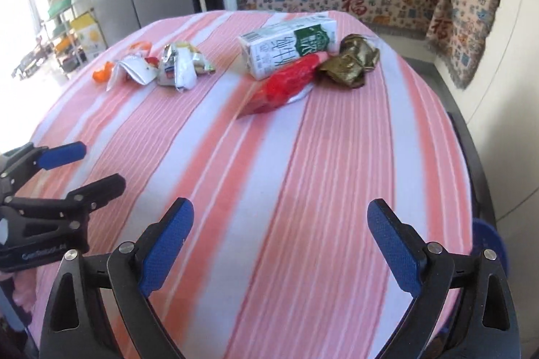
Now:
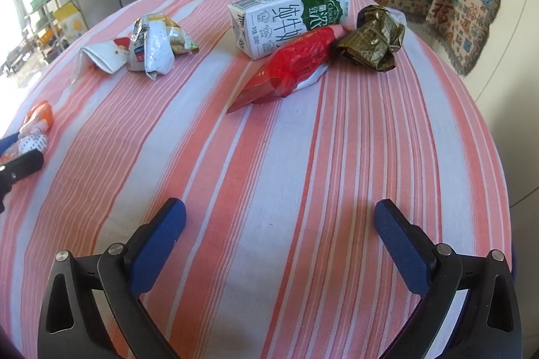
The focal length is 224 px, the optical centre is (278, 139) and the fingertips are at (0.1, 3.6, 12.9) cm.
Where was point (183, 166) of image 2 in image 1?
[196, 167]
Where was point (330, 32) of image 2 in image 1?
[315, 58]
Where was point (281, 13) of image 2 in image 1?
[278, 44]
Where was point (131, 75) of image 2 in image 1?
[160, 88]
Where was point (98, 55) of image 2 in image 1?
[133, 70]
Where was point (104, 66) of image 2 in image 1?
[139, 80]
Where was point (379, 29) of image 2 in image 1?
[355, 54]
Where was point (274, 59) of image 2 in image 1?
[270, 81]
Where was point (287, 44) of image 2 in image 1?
[281, 69]
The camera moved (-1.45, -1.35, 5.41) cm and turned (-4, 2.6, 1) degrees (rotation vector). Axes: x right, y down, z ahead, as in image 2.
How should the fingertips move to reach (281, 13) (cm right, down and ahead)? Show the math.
Same point in image 1: (278, 44)
Lens distortion: large, but it has little effect on this depth
Without the rotation = (278, 44) rotated by (4, -2.6, -1) degrees = (266, 25)
Disparity in x = 266 - 281 = -15 px
Pixels from centre = 266 - 278 = -12 px
Depth = (focal length × move right - pixels from centre × move ahead) / disparity = (224 × (-1.45) - (-12) × 5.41) / (-15) = (-324.8 - (-64.92)) / (-15) = -259.88 / (-15) = 17.3 cm
Right of the camera ≈ 0.2 cm
Down from the camera ≈ -11.0 cm
From the fingertips = (right, down, depth) - fingertips = (0.2, -11.0, 17.3) - (0.1, 3.6, 12.9) = (0.1, -14.6, 4.4) cm
Between the fingers? no
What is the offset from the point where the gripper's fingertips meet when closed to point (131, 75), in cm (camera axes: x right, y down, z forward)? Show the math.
Same point in image 1: (160, 88)
Lens distortion: too large to triangulate
Estimated depth ≈ 17.8 cm
Right of the camera ≈ -14.4 cm
Down from the camera ≈ -6.2 cm
From the fingertips = (right, down, depth) - fingertips = (-14.4, -6.2, 17.8) - (0.1, 3.6, 12.9) = (-14.5, -9.8, 4.9) cm
Between the fingers? no
